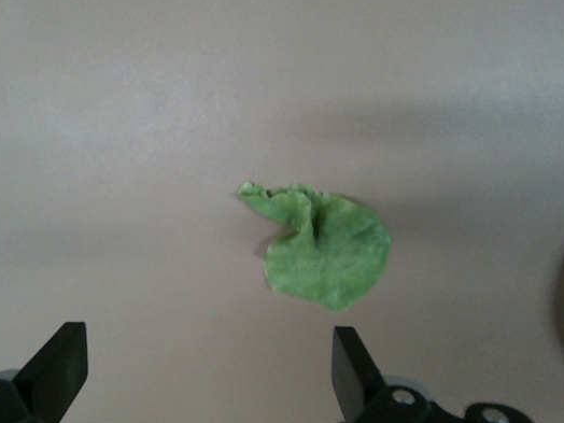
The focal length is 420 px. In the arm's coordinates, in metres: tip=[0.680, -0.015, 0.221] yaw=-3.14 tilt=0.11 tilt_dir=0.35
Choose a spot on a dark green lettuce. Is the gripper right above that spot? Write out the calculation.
Dark green lettuce: pixel (324, 248)
Going straight down, the gripper lands at: (250, 226)
Offset right in the picture ~ 0.067 m
Offset up in the picture ~ -0.018 m
Picture right, in the arm's axes = (cos(yaw), sin(yaw)) = (cos(-3.14), sin(-3.14)) = (-1.000, -0.002)
Picture up, in the arm's axes = (-sin(yaw), cos(yaw)) = (0.002, -1.000)
Move = offset right * picture right + offset up * picture up = 0.067 * (-1.000, -0.002) + (-0.018) * (0.002, -1.000) = (-0.067, 0.018) m
Target = tip + move = (0.680, -0.015) + (-0.067, 0.018) = (0.613, 0.003) m
Length of the move = sqrt((-0.067)**2 + 0.018**2) = 0.069 m
Lined up (within 0.02 m)? 0.069 >= 0.02, so no
